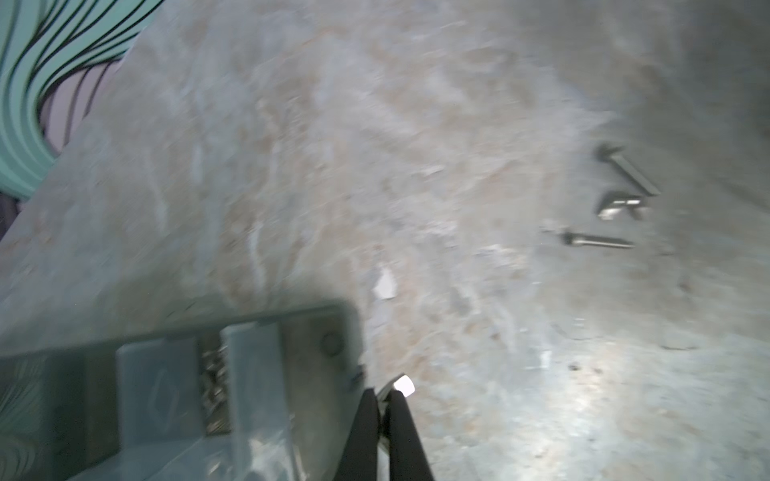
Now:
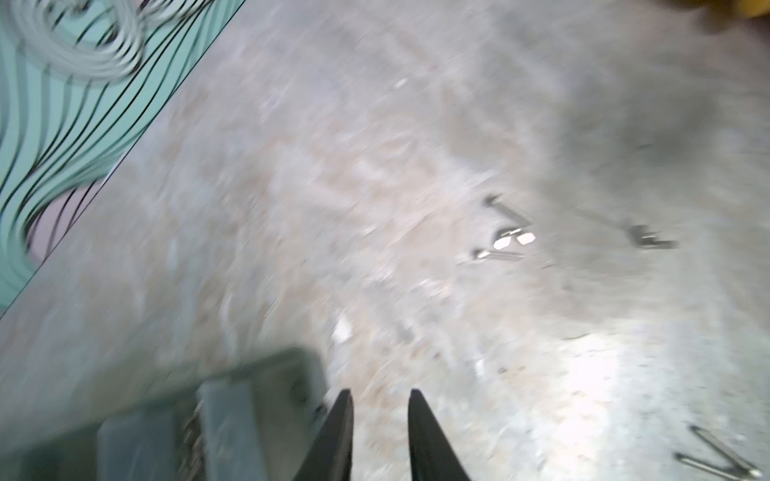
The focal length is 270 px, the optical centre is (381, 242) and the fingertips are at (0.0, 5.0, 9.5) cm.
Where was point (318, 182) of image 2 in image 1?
[375, 96]
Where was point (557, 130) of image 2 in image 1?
[729, 61]
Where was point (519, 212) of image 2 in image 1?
[642, 177]
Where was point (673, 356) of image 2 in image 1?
out of view
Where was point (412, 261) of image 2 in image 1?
[482, 218]
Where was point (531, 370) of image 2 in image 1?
[611, 375]
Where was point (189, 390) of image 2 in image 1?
[213, 327]
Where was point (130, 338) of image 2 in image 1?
[153, 251]
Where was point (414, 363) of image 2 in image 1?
[466, 339]
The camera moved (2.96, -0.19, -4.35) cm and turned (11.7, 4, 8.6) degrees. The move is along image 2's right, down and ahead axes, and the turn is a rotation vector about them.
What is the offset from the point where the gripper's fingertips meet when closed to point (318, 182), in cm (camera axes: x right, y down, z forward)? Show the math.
In image 1: (375, 96)
Lens distortion: small
Without the rotation = (375, 96) rotated by (-11.7, -4, -8.6) degrees = (341, 164)
Parallax in x = 341 - 318 = 23 px
Pixels from centre = 341 - 381 = -40 px
Depth = (focal length * move right - pixels from centre * move ahead) / parallax = (270 * 2.96 - (-40) * (-4.35)) / 23 = (799.2 - 174) / 23 = 625.2 / 23 = 27.2 cm
Right of the camera: about -6.4 cm
Down from the camera: about -5.7 cm
From the fingertips = (right, down, depth) - fingertips = (-6.4, -5.7, 27.2) - (0.0, 5.0, 9.5) = (-6.4, -10.7, 17.7) cm
Between the fingers? no
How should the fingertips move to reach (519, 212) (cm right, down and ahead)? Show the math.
In image 1: (642, 177)
Lens distortion: small
Without the rotation = (642, 177) rotated by (-11.7, -4, -8.6) degrees = (592, 202)
Parallax in x = 592 - 519 = 73 px
Pixels from centre = 592 - 381 = 211 px
Depth = (focal length * move right - pixels from centre * move ahead) / parallax = (270 * 2.96 - 211 * (-4.35)) / 73 = (799.2 - (-917.85)) / 73 = 1717.05 / 73 = 23.5 cm
Right of the camera = (x - centre x) * depth / focal length = (519 - 381) * 23.5 / 270 = 12.0 cm
Down from the camera = (y - centre y) * depth / focal length = (212 - 242) * 23.5 / 270 = -2.6 cm
From the fingertips = (right, down, depth) - fingertips = (12.0, -2.6, 23.5) - (0.0, 5.0, 9.5) = (12.0, -7.6, 14.0) cm
Between the fingers? no
